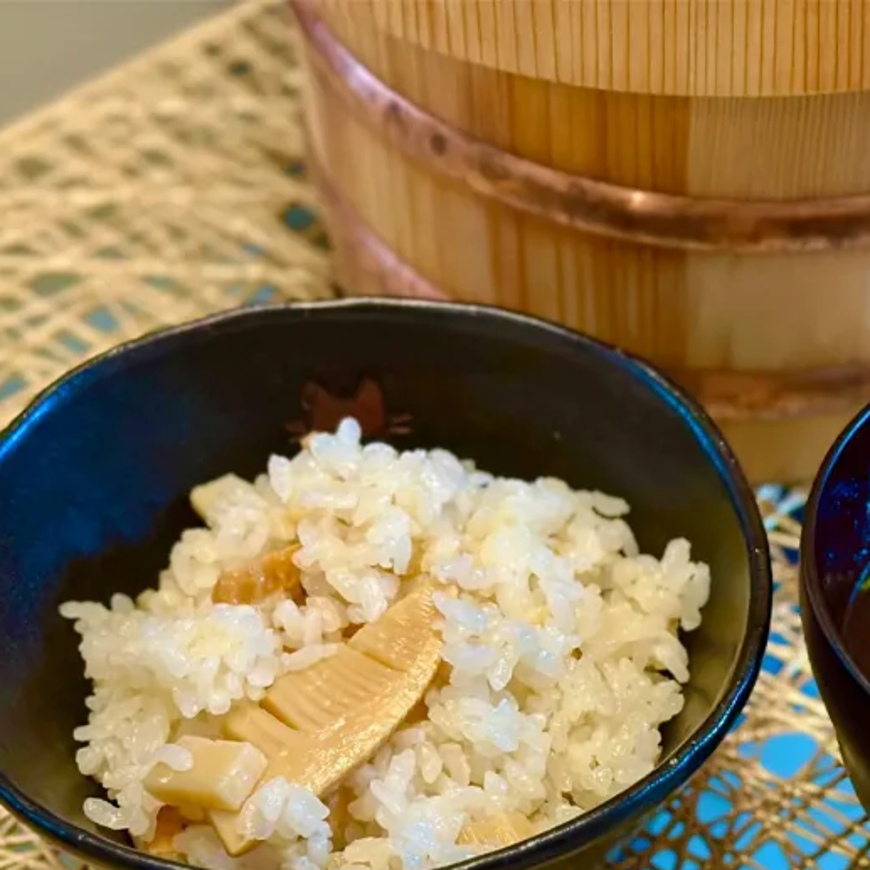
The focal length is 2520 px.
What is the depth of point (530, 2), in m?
0.40
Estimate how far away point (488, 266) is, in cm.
46.2
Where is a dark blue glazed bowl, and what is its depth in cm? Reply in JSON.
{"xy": [254, 409], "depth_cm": 43.5}
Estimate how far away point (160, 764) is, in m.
0.38
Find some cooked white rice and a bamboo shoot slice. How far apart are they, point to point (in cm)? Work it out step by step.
Cooked white rice: at (487, 704), depth ≈ 39.2 cm
Bamboo shoot slice: at (339, 704), depth ≈ 39.2 cm
Offset across the image ≈ 2.3 cm
Depth offset = 39.2 - 39.2 = 0.0 cm
Distance = √(offset across the image² + depth offset²) = √(2.3² + 0.0²) = 2.3 cm
